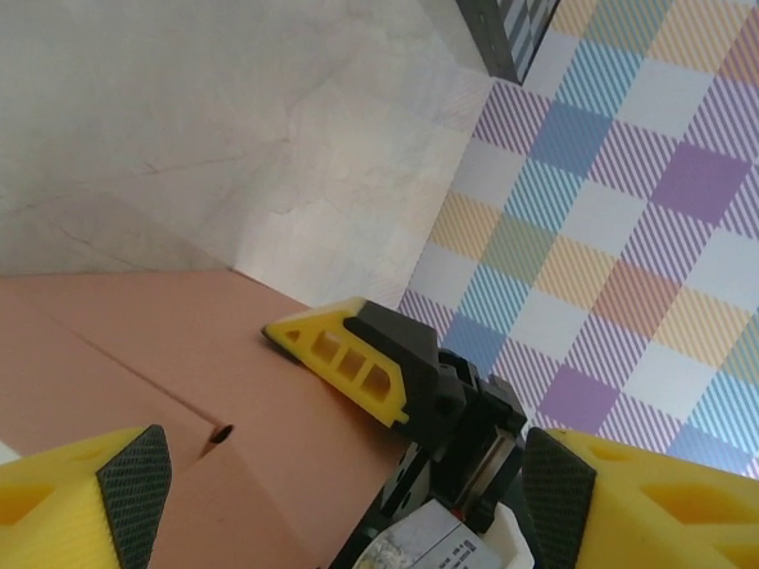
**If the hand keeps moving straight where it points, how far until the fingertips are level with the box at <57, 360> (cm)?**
5.5 cm forward.

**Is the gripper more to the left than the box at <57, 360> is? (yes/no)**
No

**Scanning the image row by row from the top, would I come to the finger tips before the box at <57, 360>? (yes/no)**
No.

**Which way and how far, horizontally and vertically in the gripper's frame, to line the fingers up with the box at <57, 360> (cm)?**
8.6 cm left and 2.0 cm down.

